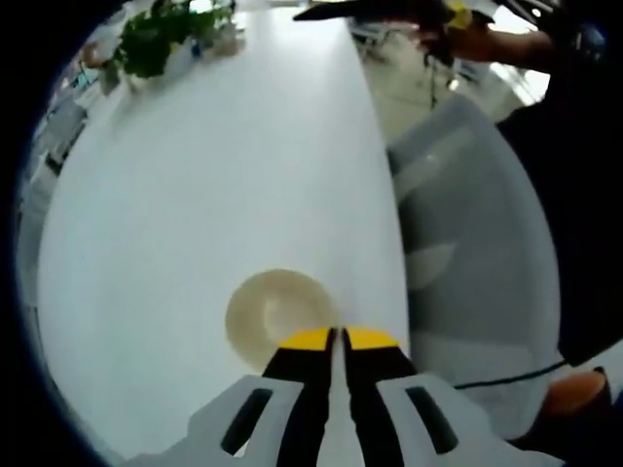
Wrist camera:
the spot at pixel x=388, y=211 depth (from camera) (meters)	0.273
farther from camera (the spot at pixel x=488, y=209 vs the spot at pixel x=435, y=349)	spot at pixel x=435, y=349
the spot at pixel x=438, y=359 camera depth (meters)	0.235
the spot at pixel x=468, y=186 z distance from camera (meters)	0.229
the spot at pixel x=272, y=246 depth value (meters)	0.236
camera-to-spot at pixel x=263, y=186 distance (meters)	0.258
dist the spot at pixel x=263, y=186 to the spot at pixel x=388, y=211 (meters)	0.172
